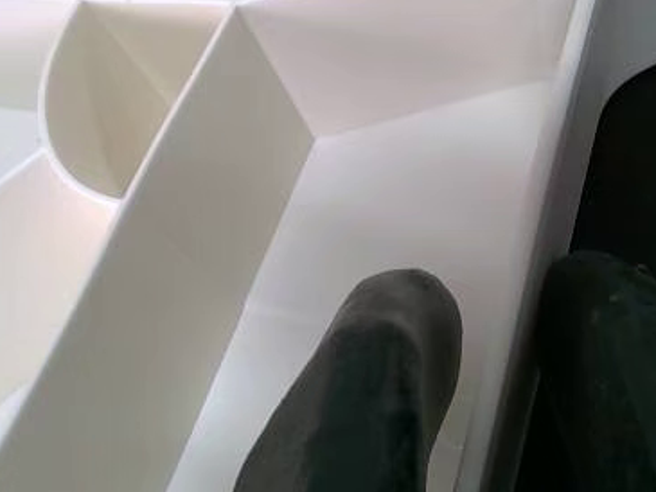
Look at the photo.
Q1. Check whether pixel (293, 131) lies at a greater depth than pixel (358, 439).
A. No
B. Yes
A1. B. Yes

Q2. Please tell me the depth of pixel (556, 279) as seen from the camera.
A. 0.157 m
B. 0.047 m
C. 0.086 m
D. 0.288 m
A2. C. 0.086 m

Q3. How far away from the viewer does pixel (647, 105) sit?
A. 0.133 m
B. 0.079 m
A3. A. 0.133 m

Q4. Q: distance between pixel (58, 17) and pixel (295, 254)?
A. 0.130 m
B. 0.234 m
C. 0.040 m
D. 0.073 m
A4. D. 0.073 m

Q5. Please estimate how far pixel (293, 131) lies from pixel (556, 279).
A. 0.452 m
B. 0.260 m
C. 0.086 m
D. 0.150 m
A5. C. 0.086 m

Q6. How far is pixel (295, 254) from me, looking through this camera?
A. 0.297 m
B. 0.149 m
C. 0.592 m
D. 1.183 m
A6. B. 0.149 m

